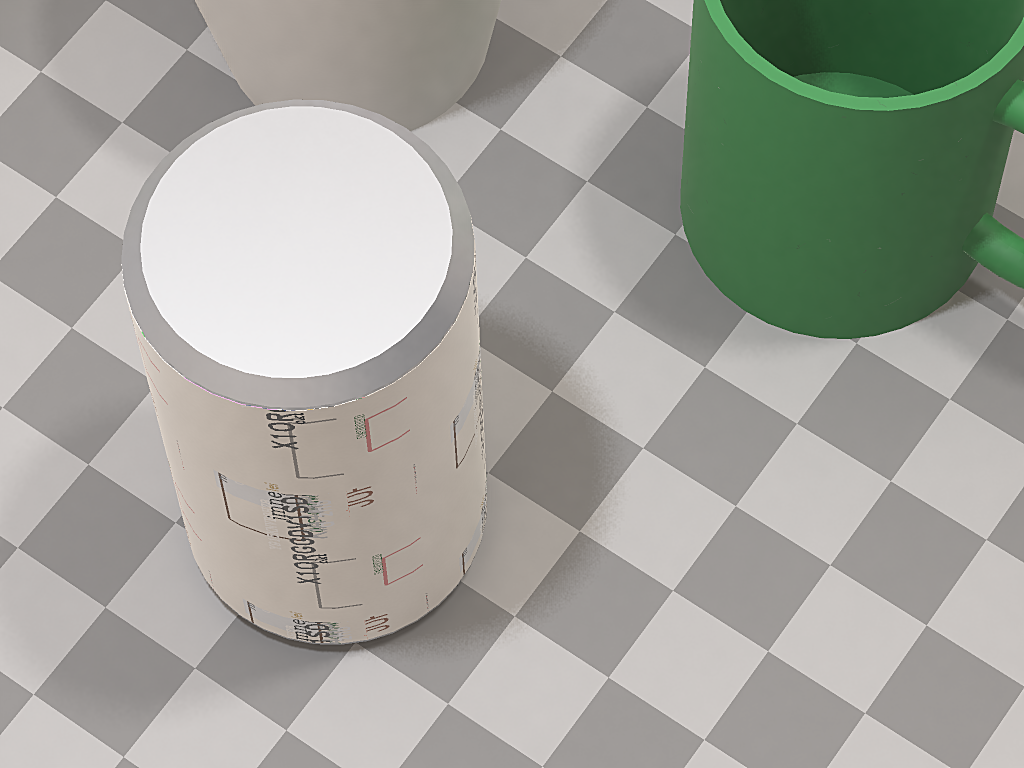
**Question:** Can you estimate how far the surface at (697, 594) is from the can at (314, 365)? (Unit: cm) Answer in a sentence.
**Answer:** Measured in 3D, the distance from the can at (314, 365) to the surface at (697, 594) is 14.3 centimeters.

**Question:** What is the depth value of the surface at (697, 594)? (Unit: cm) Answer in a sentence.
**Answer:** The surface at (697, 594) has a depth from the camera of 68.4 centimeters.

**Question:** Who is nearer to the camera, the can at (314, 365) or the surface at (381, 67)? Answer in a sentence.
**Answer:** Of the can at (314, 365) and the surface at (381, 67), the camera is closer to the can at (314, 365).

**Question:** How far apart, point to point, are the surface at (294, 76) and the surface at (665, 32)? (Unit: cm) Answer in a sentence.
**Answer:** distance from the surface at (294, 76) to the surface at (665, 32) is roughly 9.8 centimeters

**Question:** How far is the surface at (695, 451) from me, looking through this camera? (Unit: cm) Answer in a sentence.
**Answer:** From the viewpoint of this photo, the surface at (695, 451) is 70.0 centimeters away.

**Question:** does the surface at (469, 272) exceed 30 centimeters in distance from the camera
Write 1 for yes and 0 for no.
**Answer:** 1

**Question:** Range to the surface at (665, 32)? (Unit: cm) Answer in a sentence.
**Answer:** Judging by eye, the surface at (665, 32) is 75.0 centimeters from the camera.

